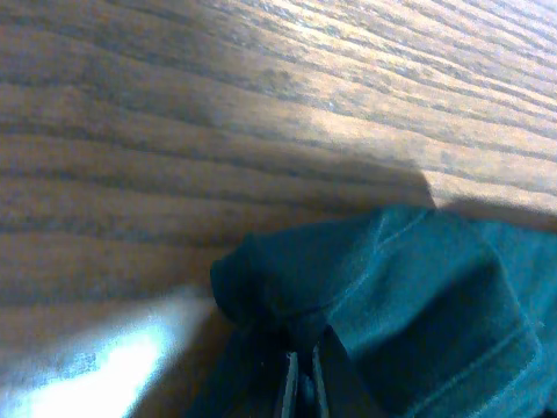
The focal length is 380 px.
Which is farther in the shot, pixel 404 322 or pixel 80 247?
pixel 404 322

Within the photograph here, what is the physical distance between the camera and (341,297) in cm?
11.9

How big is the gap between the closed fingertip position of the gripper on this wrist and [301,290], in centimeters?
1.8

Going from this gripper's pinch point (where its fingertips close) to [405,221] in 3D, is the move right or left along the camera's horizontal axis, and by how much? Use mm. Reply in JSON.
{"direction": "right", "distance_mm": 43}

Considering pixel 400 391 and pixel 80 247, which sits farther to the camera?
pixel 400 391

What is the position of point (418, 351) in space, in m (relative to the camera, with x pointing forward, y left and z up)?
(0.136, -0.052, -0.053)

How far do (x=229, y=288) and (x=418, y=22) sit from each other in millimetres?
116

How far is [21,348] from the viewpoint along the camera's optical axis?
0.090m

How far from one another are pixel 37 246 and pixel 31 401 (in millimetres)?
37

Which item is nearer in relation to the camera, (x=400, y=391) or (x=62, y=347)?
(x=62, y=347)

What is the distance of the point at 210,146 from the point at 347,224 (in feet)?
0.167

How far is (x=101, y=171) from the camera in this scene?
93 mm

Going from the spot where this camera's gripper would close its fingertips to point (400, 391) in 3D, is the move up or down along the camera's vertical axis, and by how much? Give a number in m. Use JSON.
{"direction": "down", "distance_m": 0.032}

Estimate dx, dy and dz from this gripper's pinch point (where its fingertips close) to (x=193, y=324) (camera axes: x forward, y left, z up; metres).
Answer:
(0.014, 0.029, 0.001)

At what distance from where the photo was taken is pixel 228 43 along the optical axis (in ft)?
0.338

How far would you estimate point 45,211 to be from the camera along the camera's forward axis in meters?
0.088

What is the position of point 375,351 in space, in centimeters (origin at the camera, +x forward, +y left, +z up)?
(13.4, -3.5, -5.1)

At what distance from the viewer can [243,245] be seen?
11.1cm

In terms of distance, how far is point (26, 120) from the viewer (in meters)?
0.084

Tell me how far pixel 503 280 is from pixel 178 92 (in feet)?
0.463

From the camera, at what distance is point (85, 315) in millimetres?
95

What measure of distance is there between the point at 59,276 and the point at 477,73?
16.8 centimetres

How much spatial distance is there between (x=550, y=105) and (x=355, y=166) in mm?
134

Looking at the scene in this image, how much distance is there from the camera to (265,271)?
0.108 metres

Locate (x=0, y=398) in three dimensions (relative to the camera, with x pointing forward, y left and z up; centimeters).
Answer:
(8.9, 6.3, -4.3)
